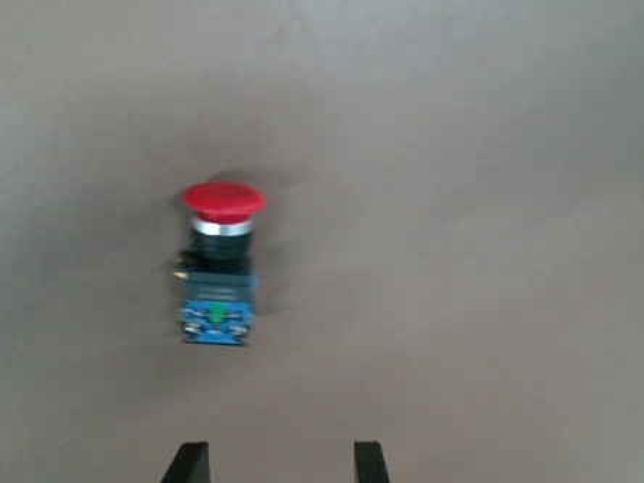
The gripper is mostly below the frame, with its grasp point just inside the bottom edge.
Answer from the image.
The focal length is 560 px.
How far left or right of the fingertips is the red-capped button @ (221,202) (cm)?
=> 3.3 left
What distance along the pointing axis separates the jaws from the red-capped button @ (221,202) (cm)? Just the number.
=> 10.9
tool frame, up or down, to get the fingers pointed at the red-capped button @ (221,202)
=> up
